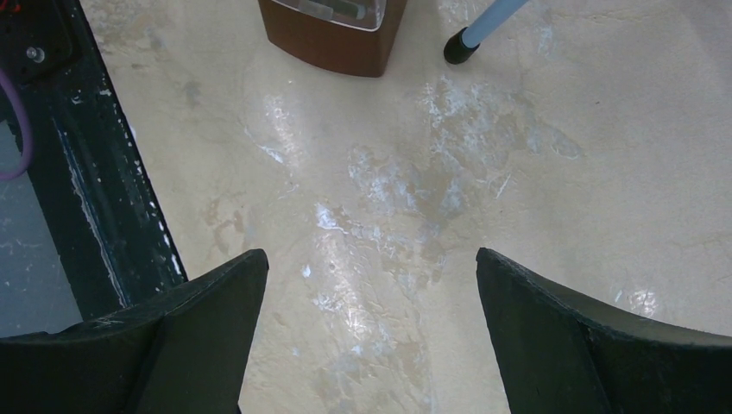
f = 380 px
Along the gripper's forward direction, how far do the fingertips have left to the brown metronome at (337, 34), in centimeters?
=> 16.3 cm
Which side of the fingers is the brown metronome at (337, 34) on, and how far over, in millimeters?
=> Left by 21 mm
